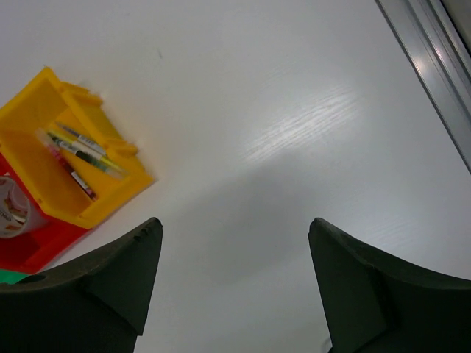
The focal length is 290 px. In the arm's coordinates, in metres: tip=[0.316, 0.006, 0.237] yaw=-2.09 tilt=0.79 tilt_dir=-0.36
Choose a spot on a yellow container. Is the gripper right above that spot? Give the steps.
Yellow container: at (48, 101)
Where the gripper would land: (266, 184)
Error right in the picture: about -0.285 m
Error up in the picture: about 0.115 m
Picture right, in the arm's axes = (cos(yaw), sin(yaw)) = (cos(-2.09), sin(-2.09)) = (-0.496, -0.868)
Picture up, in the arm's axes = (-sin(yaw), cos(yaw)) = (0.868, -0.496)
Move = error right * picture right + error up * picture up = -0.285 * (-0.496, -0.868) + 0.115 * (0.868, -0.496) = (0.241, 0.190) m
Goal = tip + move = (0.316, 0.006) + (0.241, 0.190) = (0.557, 0.196) m
Length of the move = sqrt(0.241^2 + 0.190^2) = 0.307 m
Lined up (within 0.02 m)? 0.307 >= 0.02, so no
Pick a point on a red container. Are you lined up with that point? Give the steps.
Red container: at (25, 253)
Where the gripper would land: (266, 184)
Error right in the picture: about -0.342 m
Error up in the picture: about -0.095 m
Picture right, in the arm's axes = (cos(yaw), sin(yaw)) = (cos(-2.09), sin(-2.09)) = (-0.496, -0.868)
Picture up, in the arm's axes = (-sin(yaw), cos(yaw)) = (0.868, -0.496)
Move = error right * picture right + error up * picture up = -0.342 * (-0.496, -0.868) + (-0.095) * (0.868, -0.496) = (0.087, 0.344) m
Goal = tip + move = (0.316, 0.006) + (0.087, 0.344) = (0.403, 0.350) m
Length of the move = sqrt(0.087^2 + 0.344^2) = 0.355 m
Lined up (within 0.02 m)? 0.355 >= 0.02, so no
